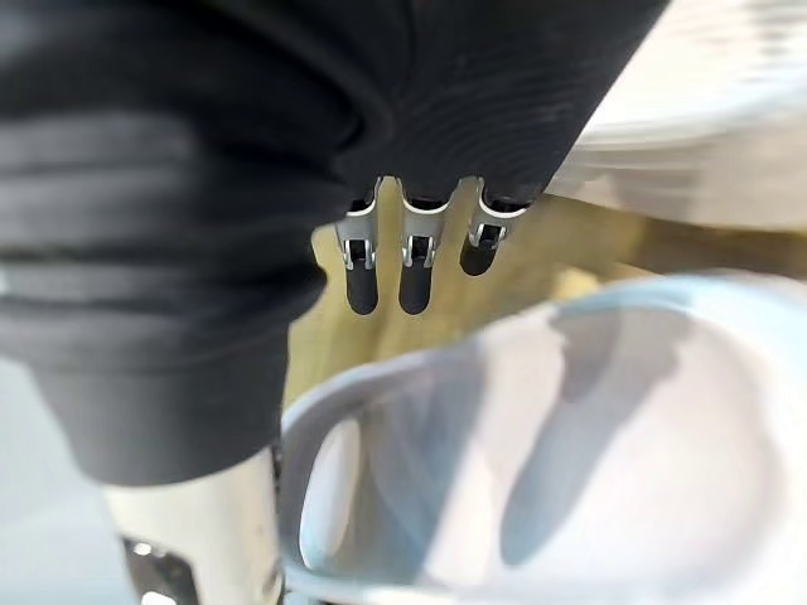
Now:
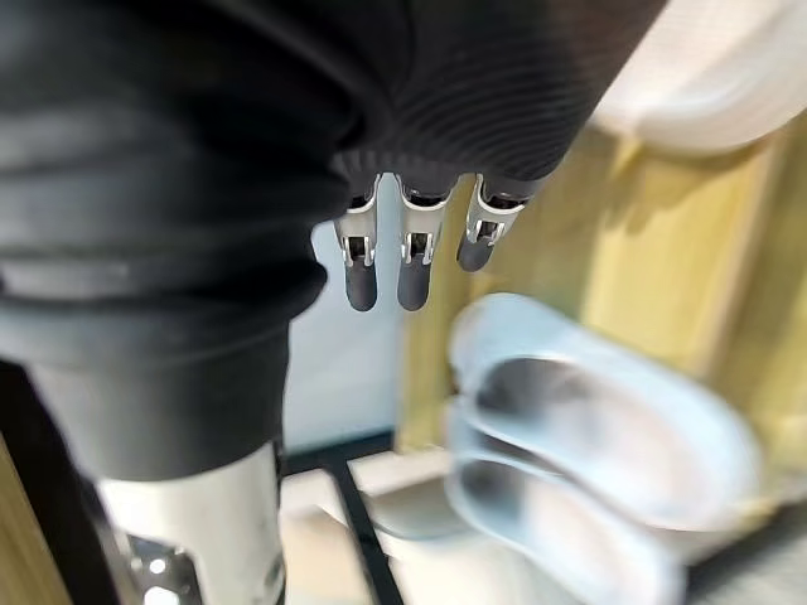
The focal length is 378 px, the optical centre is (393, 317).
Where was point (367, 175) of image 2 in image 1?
on the gripper
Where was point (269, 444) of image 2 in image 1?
on the gripper
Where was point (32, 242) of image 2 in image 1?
on the gripper
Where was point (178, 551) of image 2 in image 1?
on the gripper
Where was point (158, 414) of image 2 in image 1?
on the gripper
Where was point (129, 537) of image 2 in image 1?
on the gripper
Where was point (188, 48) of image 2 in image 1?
on the gripper
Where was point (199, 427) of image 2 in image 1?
on the gripper
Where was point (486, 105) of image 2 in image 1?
on the gripper
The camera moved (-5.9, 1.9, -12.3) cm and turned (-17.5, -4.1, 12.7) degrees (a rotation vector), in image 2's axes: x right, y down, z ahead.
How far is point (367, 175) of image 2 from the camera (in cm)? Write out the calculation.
Same point in image 1: it moves with the camera, so can't triangulate
Estimated depth: about 7.5 cm
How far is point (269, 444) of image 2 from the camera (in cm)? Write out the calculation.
Same point in image 1: it moves with the camera, so can't triangulate
Estimated depth: about 6.3 cm
